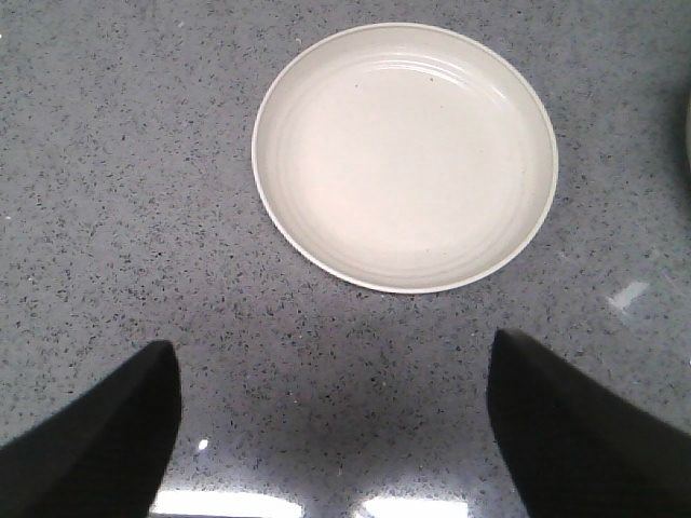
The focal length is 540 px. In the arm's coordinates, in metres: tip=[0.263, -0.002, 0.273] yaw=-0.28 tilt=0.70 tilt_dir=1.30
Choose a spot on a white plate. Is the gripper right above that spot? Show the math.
White plate: at (404, 145)
Where the gripper would land: (326, 398)
Gap right in the image ≈ 0.052 m
Gap up in the image ≈ 0.167 m
Image right, in the arm's axes = (cos(yaw), sin(yaw)) = (cos(-0.28), sin(-0.28)) = (0.961, -0.276)
Image up, in the arm's axes = (-sin(yaw), cos(yaw)) = (0.276, 0.961)
Move = gap right · image right + gap up · image up = 0.052 · (0.961, -0.276) + 0.167 · (0.276, 0.961) = (0.096, 0.146) m
Target = tip + move = (0.263, -0.002) + (0.096, 0.146) = (0.359, 0.144) m
Length of the move = √(0.096² + 0.146²) = 0.175 m
Lined up (within 0.02 m)? 0.175 ≥ 0.02, so no
